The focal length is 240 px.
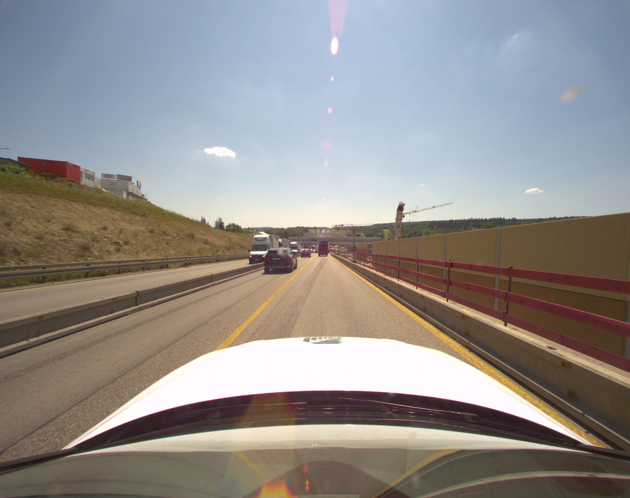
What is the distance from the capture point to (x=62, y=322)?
4213 mm

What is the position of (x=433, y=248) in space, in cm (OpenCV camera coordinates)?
(888, 6, 1841)

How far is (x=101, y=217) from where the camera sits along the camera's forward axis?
24863 mm

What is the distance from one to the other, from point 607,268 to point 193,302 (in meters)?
12.4

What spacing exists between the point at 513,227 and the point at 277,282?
1095 centimetres

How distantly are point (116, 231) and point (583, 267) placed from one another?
33.8 meters

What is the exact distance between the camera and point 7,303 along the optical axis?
22.6 ft

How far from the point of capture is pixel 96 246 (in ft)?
63.7

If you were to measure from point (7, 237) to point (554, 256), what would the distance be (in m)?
28.5

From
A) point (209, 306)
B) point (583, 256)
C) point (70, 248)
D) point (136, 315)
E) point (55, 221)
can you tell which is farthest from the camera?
point (55, 221)

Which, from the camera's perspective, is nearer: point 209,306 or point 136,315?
point 136,315

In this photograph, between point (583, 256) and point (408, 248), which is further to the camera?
point (408, 248)

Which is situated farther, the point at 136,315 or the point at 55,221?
the point at 55,221

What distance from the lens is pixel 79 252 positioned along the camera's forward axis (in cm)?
1715

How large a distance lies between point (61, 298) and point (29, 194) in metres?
21.8

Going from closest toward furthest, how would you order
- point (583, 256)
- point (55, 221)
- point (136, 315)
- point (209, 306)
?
point (136, 315), point (209, 306), point (583, 256), point (55, 221)

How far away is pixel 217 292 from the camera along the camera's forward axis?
8.46 metres

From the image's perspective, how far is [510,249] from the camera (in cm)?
1078

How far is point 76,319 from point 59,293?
642 cm

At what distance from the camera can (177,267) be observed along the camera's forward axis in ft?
70.2

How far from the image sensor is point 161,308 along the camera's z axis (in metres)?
6.17

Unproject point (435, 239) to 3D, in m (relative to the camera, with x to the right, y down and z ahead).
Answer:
(8.88, -0.60, 18.08)

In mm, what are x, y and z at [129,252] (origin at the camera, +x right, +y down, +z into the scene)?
(-17488, 454, 21687)
